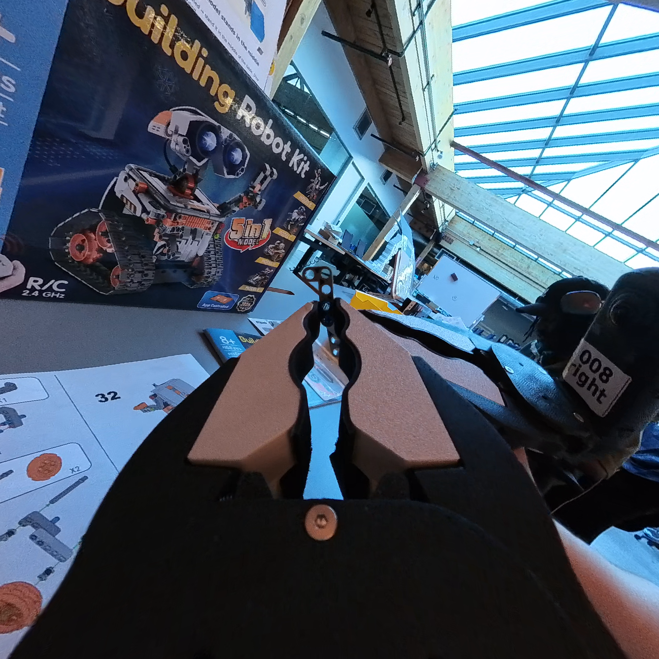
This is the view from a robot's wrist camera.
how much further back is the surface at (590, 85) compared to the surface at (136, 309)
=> 373.0 centimeters
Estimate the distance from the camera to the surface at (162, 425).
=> 7.3 centimeters
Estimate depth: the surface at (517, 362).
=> 18.5 centimeters
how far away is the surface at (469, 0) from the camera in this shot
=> 358.2 centimeters
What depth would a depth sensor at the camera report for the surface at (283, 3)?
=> 34.2 centimeters
